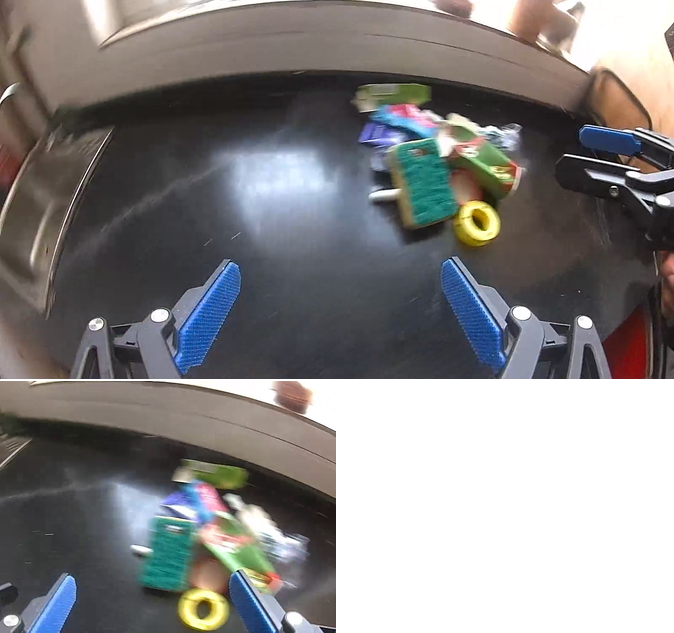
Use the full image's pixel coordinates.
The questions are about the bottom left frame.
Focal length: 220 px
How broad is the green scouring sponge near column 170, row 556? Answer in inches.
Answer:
2.4 in
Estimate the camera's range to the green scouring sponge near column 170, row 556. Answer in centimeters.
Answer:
27.9 cm
